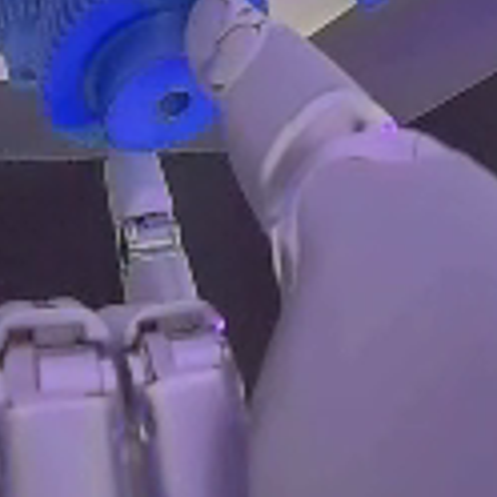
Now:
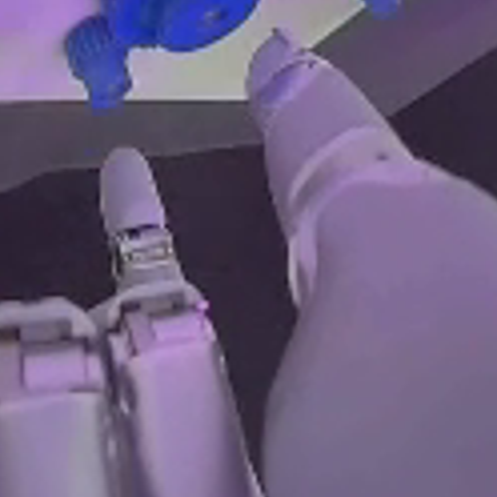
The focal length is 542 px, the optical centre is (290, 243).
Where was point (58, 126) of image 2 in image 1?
out of view
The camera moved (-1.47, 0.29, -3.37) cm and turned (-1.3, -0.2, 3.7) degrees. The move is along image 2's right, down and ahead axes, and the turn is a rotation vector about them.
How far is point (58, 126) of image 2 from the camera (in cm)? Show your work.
Match in image 1: out of view, so can't triangulate
Estimated depth ~ 23.8 cm
